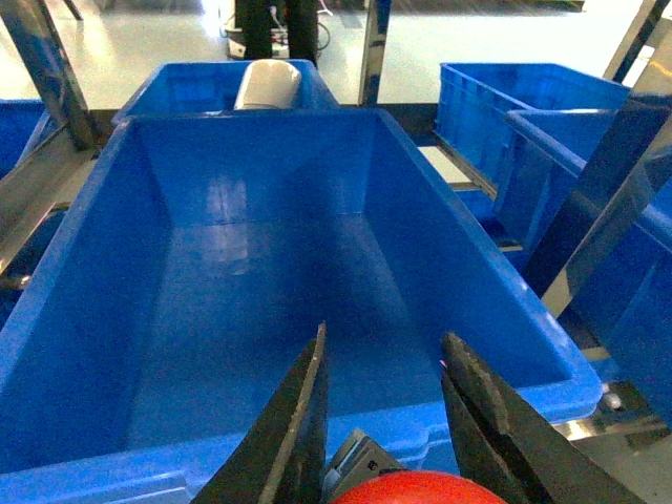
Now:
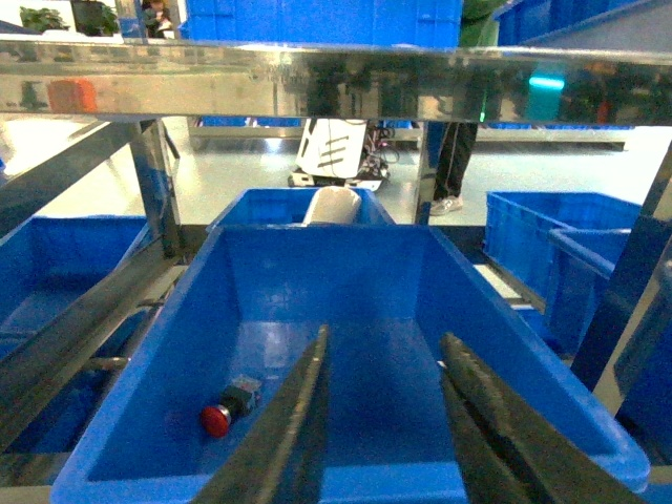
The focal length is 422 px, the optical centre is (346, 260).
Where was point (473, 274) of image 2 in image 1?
[426, 170]
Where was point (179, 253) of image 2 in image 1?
[93, 145]
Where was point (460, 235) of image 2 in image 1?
[411, 114]
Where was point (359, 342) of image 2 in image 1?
[305, 243]
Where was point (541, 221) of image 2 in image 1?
[498, 98]
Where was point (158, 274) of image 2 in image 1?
[70, 172]
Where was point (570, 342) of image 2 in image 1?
[518, 231]
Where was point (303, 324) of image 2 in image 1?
[244, 226]
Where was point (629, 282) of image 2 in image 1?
[598, 183]
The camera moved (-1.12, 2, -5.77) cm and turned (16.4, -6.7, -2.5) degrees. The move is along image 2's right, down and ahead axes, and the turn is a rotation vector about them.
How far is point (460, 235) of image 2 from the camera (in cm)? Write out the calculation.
Match in image 1: (411, 114)
Lens distortion: small
Corrected for the turn = (411, 114) rotated by (-16.4, 6.7, 2.5) degrees = (462, 242)
Parallax in y = 242 − 235 = 7 px, too small to triangulate
Depth ≈ 116.1 cm
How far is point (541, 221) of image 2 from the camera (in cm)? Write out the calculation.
Match in image 1: (498, 98)
Lens distortion: small
Corrected for the turn = (498, 98) rotated by (-16.4, 6.7, 2.5) degrees = (549, 229)
Parallax in x = 549 − 541 = 8 px, too small to triangulate
Depth ≈ 83.8 cm
